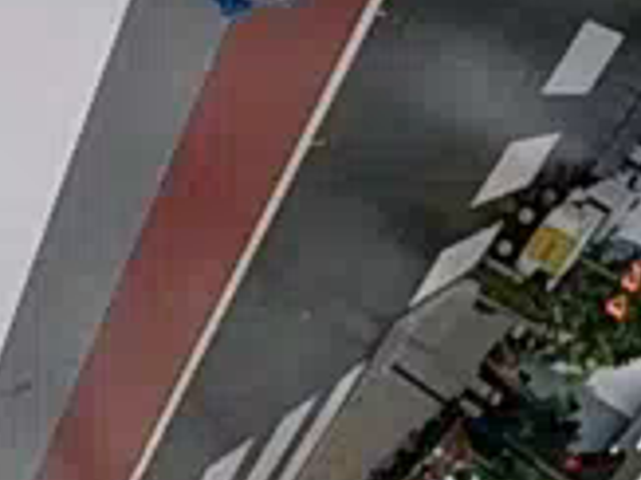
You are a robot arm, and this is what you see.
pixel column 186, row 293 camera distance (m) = 3.11
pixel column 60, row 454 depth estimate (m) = 2.94
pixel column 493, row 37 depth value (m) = 4.67
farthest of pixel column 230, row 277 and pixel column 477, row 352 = pixel column 477, row 352
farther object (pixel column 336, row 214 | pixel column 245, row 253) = pixel column 336, row 214
